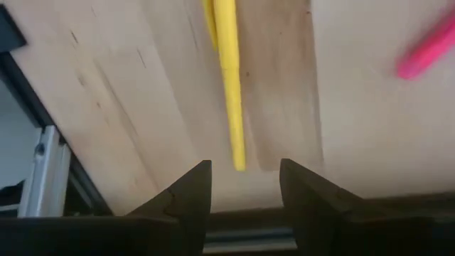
Q1. Suppose the robot picks up the yellow marker at (229, 79), then the pink marker at (426, 51). Which way does its hand move between the picks, right or left?
A1. right

Q2. From the camera's view, would pushing the yellow marker at (229, 79) on its left side make it slide toward the pink marker at (426, 51)?
A2. yes

